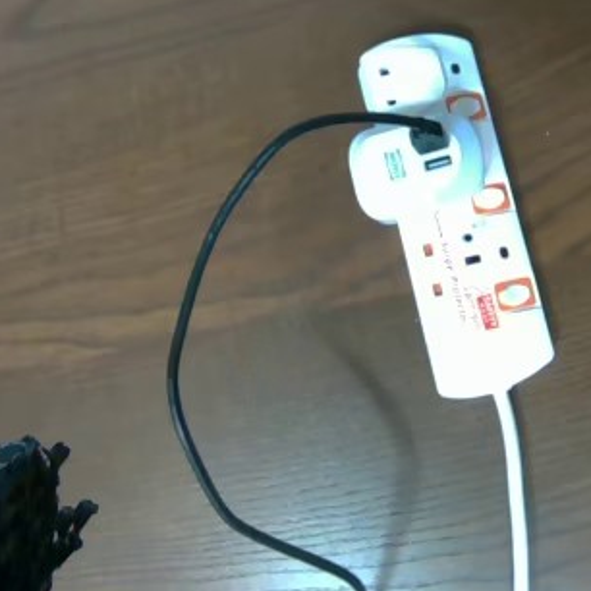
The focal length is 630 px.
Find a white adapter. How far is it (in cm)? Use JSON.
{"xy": [437, 190], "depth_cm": 32.3}
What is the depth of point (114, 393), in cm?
40.4
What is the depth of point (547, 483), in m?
0.346
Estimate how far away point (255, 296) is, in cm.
39.3
